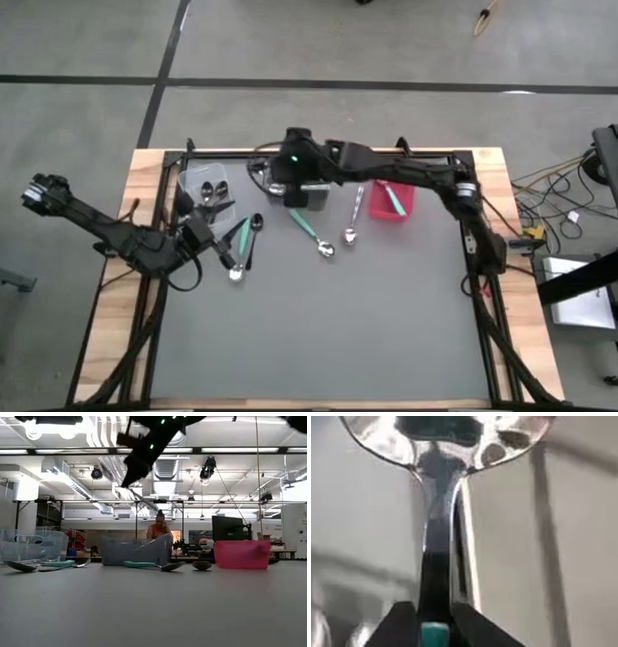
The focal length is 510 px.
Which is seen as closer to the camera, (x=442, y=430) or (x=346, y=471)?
(x=442, y=430)

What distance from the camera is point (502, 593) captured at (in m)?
1.644

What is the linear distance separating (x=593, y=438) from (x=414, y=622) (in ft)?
7.509

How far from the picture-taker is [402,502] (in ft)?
1.304

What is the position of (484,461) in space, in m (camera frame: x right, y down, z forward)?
(0.004, -0.014, 0.103)

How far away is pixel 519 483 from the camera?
6.144ft

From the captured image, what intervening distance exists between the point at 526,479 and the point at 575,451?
0.359 meters

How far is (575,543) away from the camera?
195.9cm

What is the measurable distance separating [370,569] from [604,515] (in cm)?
188.9

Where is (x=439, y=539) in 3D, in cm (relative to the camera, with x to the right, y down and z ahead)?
(-0.5, 0.2, 10.5)

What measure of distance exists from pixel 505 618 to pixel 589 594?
0.441 m

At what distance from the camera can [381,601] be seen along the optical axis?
0.358 meters

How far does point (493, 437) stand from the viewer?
0.102m

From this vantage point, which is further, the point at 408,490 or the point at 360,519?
the point at 408,490

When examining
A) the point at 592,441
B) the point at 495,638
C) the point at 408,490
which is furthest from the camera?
the point at 592,441

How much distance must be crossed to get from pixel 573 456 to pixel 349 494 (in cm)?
187.3

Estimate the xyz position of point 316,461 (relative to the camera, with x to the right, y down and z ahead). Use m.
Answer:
(-0.108, -0.051, 0.359)

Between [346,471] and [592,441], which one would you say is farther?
[592,441]

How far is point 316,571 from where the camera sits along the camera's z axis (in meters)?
0.333

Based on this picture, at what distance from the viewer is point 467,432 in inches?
3.96

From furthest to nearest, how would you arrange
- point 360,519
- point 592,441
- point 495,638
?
point 592,441 > point 360,519 > point 495,638

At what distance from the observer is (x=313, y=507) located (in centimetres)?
34.6

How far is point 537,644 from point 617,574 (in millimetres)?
563
